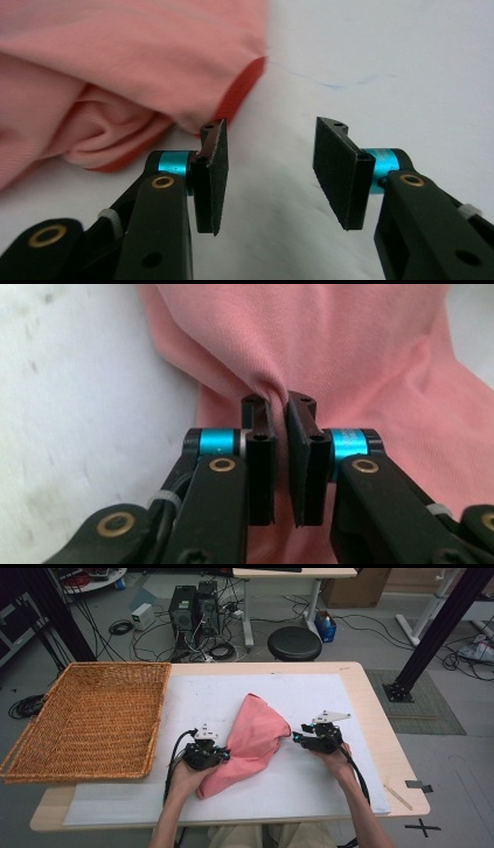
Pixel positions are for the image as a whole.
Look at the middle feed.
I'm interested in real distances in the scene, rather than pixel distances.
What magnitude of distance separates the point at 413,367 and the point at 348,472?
10.9cm

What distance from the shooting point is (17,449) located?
112 millimetres

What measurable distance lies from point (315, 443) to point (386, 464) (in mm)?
17

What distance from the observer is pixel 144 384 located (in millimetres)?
133

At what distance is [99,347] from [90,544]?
109mm

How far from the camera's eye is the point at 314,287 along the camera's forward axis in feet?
0.402

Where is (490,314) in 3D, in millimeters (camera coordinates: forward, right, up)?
(197, 161, 73)

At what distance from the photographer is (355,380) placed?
13.7 centimetres

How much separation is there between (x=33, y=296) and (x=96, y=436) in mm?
85

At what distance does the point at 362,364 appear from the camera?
0.447ft

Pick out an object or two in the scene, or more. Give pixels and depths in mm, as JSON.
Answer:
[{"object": "cloth", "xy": [345, 330], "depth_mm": 131}]

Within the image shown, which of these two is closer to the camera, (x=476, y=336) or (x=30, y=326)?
(x=30, y=326)

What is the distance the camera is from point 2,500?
0.104 m

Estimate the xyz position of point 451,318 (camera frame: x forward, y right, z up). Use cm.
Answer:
(18.9, 12.9, 6.7)

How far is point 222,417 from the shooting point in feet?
0.386

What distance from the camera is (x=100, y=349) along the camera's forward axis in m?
0.138

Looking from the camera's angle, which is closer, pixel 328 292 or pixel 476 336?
pixel 328 292
